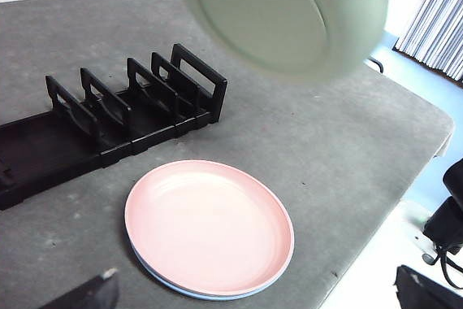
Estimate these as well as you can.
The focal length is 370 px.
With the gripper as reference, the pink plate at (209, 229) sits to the left.
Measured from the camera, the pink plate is forty-six centimetres away.
